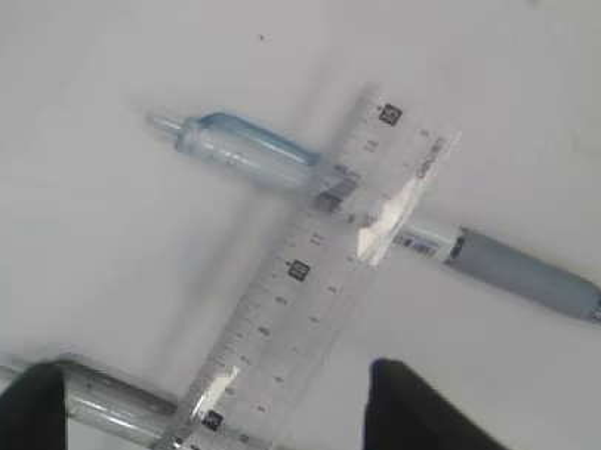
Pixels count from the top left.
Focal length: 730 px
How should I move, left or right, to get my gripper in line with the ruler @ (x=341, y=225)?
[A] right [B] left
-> [A]
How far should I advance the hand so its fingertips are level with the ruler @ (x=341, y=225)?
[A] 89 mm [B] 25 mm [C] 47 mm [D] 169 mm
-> [A]
